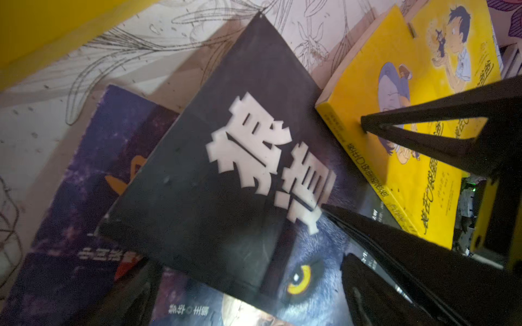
**Question:** In the camera's view, should the gripper head right or left to get from the dark book seen at (216, 209) to the yellow book seen at (390, 75)?
**Answer:** right

**Question:** For the shortest reach from an image edge to the yellow book seen at (390, 75), should the arm enter from the left or right edge?
**Answer:** right

**Question:** Would the dark book seen at (216, 209) need a longer hook than the yellow book seen at (390, 75) to pull it in to the camera?
**Answer:** no

**Question:** If depth is the z coordinate along the optical axis, pointing away from the lens, is the depth of the yellow book seen at (390, 75) lower than that of the dark book seen at (216, 209)?
**Answer:** no

